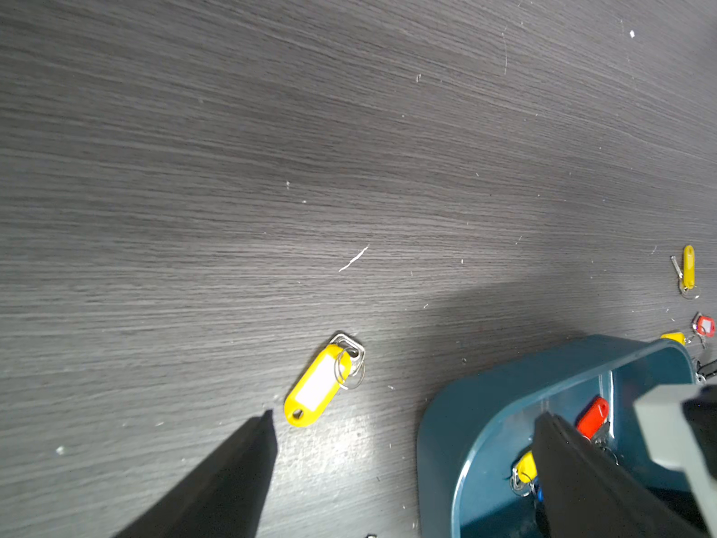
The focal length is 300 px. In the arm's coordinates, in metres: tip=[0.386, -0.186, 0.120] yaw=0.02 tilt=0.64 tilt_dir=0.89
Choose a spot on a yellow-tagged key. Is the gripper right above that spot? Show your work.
Yellow-tagged key: at (318, 385)
Where the gripper would land: (326, 354)
Gap right in the image ≈ -0.004 m
Gap up in the image ≈ -0.017 m
Image right, in the arm's axes = (cos(yaw), sin(yaw)) = (cos(0.02), sin(0.02)) = (1.000, 0.020)
Image up, in the arm's axes = (-sin(yaw), cos(yaw)) = (-0.020, 1.000)
Move = gap right × image right + gap up × image up = -0.004 × (1.000, 0.020) + (-0.017) × (-0.020, 1.000) = (-0.004, -0.017) m
Target = tip + move = (0.386, -0.186) + (-0.004, -0.017) = (0.382, -0.203) m
Length of the move = √((-0.004)² + (-0.017)²) = 0.017 m
Lined up (within 0.02 m)? 0.017 < 0.02, so yes
